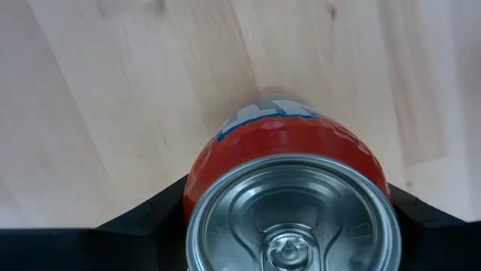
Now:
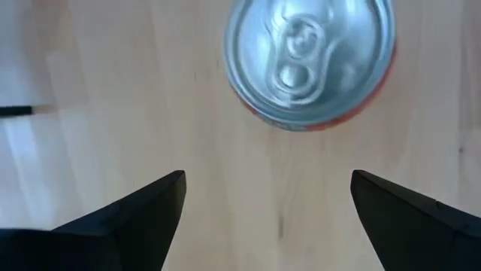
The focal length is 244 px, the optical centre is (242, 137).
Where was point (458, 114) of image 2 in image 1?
[403, 158]
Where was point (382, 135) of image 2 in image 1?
hidden
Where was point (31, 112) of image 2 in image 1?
out of view
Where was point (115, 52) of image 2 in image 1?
[37, 142]
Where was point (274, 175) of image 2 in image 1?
hidden
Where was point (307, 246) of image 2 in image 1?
out of view
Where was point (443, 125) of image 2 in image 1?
[392, 169]
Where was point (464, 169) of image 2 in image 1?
hidden
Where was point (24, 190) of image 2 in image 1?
out of view
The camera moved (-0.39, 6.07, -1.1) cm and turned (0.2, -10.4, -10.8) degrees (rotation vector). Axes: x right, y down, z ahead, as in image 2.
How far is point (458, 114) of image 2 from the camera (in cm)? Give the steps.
Same point in image 1: (403, 158)
Lens distortion: small
Without the rotation = (403, 158) rotated by (-0.2, 10.4, 10.8) degrees = (467, 201)
Shift in y = 201 - 114 = 87 px
Pixels from centre = 201 - 137 = 64 px
Depth = (focal length * move down - pixels from centre * move ahead) / shift = (244 * 6.07 - 64 * (-1.1)) / 87 = (1481.08 - (-70.4)) / 87 = 1551.48 / 87 = 17.8 cm
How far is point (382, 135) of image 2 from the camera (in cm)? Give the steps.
Same point in image 1: hidden, so can't triangulate
Depth by eye: about 19.2 cm
